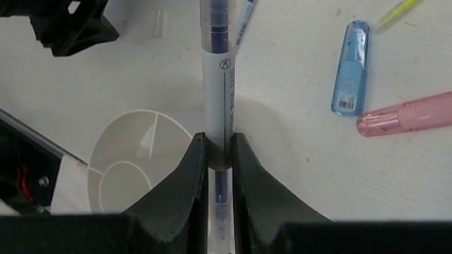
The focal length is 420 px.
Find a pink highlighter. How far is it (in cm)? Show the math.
Position in the image: (409, 114)
Endpoints: (407, 101), (413, 131)
Span in pixels = √((413 - 407)² + (131 - 101)²) = 31 px
Real span ≈ 2.4 cm
Depth = focal length · real span / span in pixels = 420 · 2.4 / 31 = 32.5 cm
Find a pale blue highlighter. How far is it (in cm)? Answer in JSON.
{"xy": [350, 69], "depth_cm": 37.0}
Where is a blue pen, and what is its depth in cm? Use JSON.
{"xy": [216, 18], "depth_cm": 11.4}
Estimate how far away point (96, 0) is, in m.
0.391
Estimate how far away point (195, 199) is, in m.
0.086
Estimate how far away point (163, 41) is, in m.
0.489
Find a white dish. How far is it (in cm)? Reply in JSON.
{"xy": [106, 151], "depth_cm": 42.5}
